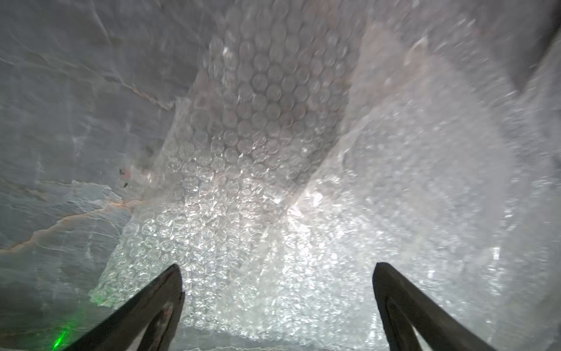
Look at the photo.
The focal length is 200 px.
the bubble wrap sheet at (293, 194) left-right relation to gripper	Right
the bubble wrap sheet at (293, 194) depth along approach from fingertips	2.6 inches
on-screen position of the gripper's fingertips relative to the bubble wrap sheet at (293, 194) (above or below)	Below
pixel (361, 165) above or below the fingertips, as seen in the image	Above
